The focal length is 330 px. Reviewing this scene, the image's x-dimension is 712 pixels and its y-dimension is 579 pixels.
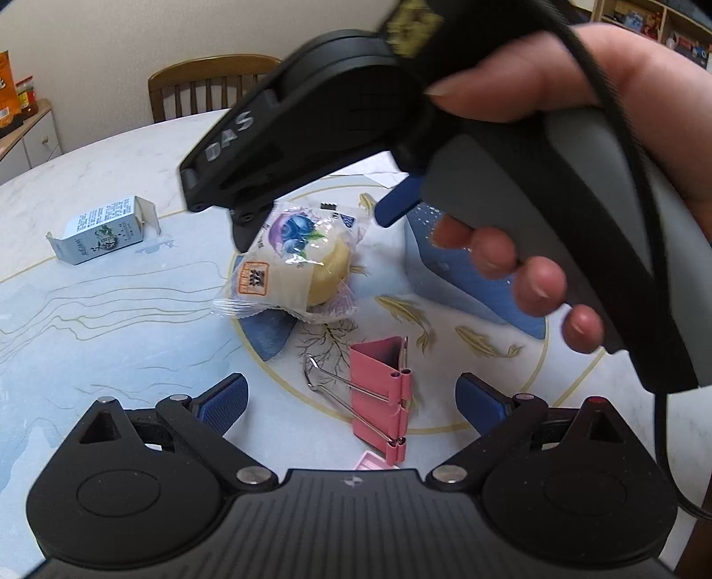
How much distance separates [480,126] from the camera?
0.278 feet

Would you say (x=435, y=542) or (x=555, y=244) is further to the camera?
(x=555, y=244)

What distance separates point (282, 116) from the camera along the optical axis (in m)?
0.080

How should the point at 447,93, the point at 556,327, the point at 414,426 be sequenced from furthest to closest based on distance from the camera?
the point at 556,327 → the point at 414,426 → the point at 447,93

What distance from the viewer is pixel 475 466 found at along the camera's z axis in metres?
0.061

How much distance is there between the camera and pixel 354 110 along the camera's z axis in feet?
0.286

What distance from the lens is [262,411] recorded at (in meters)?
0.162

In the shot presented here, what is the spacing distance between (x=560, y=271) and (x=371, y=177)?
11.29 inches

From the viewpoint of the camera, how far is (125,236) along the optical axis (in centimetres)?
22.3

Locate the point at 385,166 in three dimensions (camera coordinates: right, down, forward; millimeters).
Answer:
(37, -148, 358)

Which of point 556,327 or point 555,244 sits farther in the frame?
point 556,327

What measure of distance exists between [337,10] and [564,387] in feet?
4.271

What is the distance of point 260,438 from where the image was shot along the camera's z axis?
0.500 feet

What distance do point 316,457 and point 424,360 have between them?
0.086 metres

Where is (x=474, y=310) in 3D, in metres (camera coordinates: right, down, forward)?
(0.087, 0.009, 0.228)

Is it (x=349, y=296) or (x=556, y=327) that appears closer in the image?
(x=349, y=296)

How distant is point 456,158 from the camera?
101 millimetres

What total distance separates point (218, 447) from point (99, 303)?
196 mm

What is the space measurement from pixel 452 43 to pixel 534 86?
0.074ft

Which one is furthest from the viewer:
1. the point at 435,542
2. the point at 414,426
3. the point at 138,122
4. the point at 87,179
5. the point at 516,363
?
the point at 138,122

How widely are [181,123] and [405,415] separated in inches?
20.56

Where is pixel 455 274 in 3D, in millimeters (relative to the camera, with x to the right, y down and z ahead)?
(80, -17, 252)

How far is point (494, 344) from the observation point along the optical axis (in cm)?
21.0
